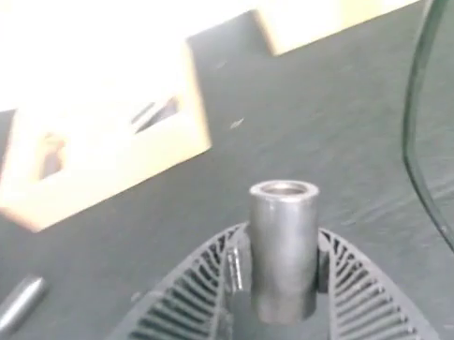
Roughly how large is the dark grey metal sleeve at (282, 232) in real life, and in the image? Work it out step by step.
Actual size ≈ 3.9 cm
Edge pixels: (281, 323), (284, 180)
Apparent size = √((284 - 281)² + (323 - 180)²) = 143 px
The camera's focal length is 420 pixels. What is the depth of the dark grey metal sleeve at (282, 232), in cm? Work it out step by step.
Depth = focal length · actual size / apparent size = 420 · 3.9 / 143 = 11.5 cm
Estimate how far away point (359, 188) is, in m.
0.286
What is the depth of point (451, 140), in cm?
28.4
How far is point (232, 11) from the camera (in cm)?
47.7
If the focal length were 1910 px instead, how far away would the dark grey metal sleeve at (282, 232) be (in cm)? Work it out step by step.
Depth = focal length · actual size / apparent size = 1910 · 3.9 / 143 = 52.1 cm
